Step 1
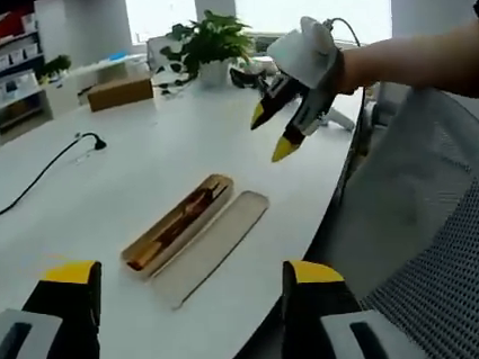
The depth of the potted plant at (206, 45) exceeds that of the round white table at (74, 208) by 529 mm.
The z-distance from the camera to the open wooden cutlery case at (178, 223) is 367 mm.
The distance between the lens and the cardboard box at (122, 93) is 907 mm.
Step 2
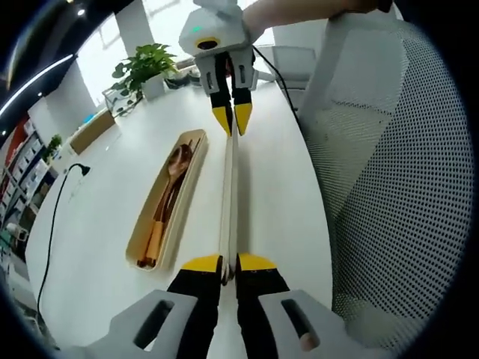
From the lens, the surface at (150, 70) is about 639 mm away.
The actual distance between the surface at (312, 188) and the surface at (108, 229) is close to 305 mm.
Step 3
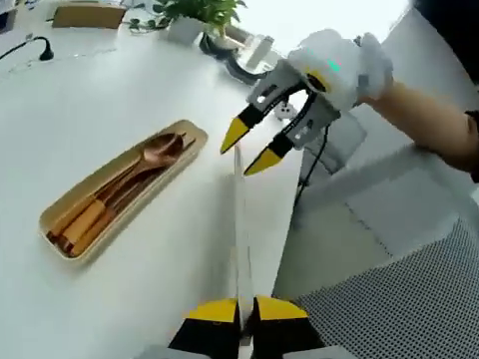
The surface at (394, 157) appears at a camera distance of 270 mm.
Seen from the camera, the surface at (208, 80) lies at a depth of 538 mm.
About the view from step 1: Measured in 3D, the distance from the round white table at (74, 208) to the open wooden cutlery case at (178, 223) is 240 mm.
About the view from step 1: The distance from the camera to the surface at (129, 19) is 3460 mm.
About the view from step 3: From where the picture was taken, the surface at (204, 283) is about 171 mm away.
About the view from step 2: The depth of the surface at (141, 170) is 270 mm.
